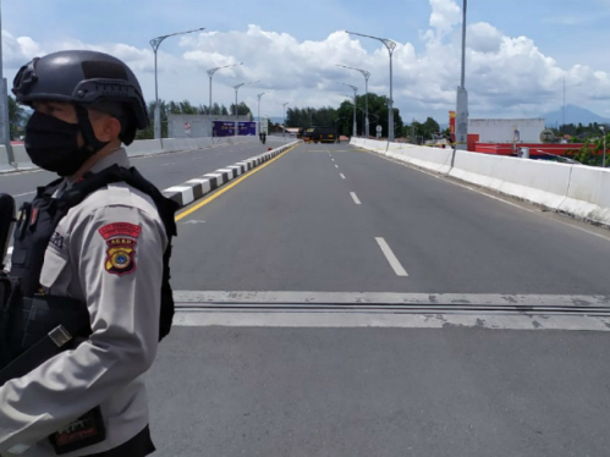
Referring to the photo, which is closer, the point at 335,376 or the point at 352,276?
the point at 335,376

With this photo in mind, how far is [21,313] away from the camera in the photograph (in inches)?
66.7

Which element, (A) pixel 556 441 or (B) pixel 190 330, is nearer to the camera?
(A) pixel 556 441

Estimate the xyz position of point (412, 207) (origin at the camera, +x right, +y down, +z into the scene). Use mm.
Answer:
(2314, -461, 15104)

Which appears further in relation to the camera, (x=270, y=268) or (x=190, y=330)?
(x=270, y=268)

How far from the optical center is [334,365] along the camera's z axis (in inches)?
193

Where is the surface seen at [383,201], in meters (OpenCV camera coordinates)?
(1.81, -0.64, 16.25)

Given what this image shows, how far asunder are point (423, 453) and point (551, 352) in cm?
209

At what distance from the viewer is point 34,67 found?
187cm

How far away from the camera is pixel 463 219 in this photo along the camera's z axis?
42.8ft

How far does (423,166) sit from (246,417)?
28516 mm

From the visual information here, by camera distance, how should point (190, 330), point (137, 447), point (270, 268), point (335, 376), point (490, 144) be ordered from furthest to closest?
1. point (490, 144)
2. point (270, 268)
3. point (190, 330)
4. point (335, 376)
5. point (137, 447)

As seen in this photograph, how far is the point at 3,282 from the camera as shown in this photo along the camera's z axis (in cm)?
166

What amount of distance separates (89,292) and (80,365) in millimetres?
171

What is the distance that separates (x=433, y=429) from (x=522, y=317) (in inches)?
105

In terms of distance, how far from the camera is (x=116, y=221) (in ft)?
5.37

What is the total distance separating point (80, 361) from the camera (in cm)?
160

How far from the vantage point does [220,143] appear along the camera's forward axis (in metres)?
73.5

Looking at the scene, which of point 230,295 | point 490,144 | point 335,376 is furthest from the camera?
point 490,144

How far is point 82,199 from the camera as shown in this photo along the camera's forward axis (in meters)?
1.71

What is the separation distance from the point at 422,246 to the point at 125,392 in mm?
8424

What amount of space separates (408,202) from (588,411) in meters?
12.1

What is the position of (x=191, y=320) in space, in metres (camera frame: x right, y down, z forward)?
(-0.98, 0.80, 5.98)
